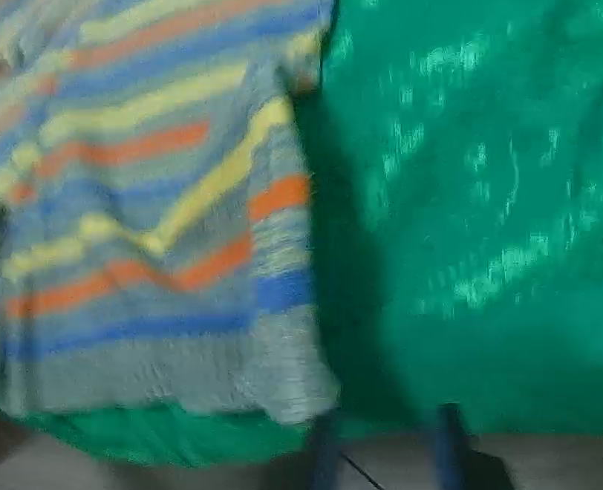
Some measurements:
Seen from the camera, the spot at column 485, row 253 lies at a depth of 6.1 inches.
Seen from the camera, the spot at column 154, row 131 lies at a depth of 9.0 inches.
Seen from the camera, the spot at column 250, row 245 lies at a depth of 7.0 inches.
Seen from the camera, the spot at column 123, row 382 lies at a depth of 7.9 inches.
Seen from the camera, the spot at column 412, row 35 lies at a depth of 7.5 inches.
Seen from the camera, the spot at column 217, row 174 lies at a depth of 7.8 inches.
